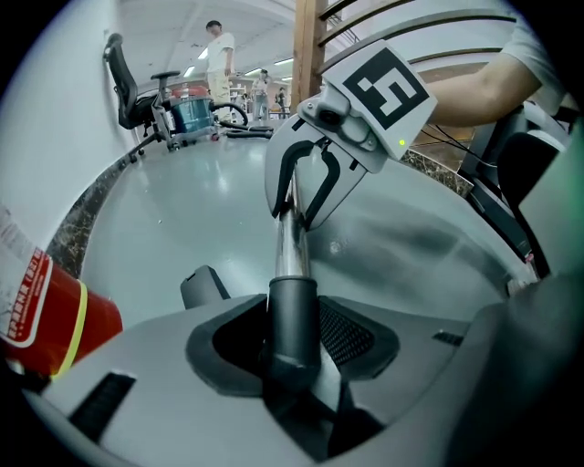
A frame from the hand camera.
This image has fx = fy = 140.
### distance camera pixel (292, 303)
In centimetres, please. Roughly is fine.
about 9 cm

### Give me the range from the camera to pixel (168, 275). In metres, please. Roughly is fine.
about 0.15 m

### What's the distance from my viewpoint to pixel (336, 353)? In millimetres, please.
about 64 mm

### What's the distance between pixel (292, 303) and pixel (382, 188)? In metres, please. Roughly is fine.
about 0.45 m

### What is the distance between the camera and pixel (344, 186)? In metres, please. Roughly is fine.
about 0.14 m

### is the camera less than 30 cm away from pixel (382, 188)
no

